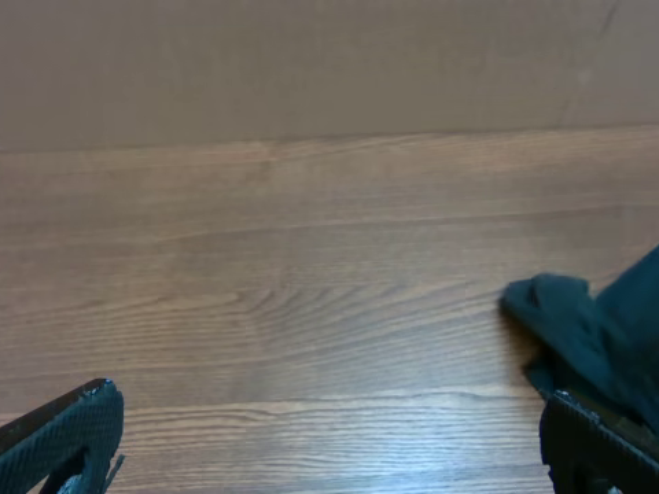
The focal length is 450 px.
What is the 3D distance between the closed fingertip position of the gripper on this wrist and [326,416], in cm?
34.5

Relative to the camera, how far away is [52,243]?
1.773ft

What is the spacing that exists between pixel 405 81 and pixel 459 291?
0.286 metres

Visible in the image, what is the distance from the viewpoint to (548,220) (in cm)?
55.7

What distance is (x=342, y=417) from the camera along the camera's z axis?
0.416 m

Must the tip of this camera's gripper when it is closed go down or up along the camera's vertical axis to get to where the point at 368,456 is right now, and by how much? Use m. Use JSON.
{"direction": "down", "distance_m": 0.153}

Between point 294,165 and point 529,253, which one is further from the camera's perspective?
point 294,165

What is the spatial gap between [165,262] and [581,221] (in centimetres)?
51.3

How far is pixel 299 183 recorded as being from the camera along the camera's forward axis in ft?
1.959

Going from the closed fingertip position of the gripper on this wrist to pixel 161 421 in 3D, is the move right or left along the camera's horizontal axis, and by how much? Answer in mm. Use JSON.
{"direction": "left", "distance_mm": 157}

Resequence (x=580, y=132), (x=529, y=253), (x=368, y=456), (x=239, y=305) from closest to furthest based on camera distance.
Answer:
1. (x=368, y=456)
2. (x=239, y=305)
3. (x=529, y=253)
4. (x=580, y=132)

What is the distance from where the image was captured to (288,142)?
0.647m

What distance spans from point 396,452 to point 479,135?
46.4 centimetres

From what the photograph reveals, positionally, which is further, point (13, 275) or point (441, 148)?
point (441, 148)

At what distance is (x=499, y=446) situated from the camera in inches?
15.71

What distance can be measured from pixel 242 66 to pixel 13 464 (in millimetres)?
555

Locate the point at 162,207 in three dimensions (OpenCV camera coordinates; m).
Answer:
(-0.213, -0.050, 0.573)

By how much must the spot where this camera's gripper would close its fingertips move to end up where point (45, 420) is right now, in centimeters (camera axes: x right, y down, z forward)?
(-4.7, -0.6, -2.2)

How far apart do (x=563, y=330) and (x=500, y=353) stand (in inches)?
2.61

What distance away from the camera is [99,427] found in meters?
0.088

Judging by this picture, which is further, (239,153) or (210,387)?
(239,153)

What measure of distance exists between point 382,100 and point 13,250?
501mm

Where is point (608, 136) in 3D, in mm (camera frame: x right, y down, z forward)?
(416, -165, 654)

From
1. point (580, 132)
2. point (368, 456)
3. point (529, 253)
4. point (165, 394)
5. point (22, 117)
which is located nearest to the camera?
point (368, 456)

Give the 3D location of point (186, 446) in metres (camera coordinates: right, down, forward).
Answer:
(-0.129, 0.180, 0.402)

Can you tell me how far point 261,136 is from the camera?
0.642 m

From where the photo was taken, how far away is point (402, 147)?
0.639 meters
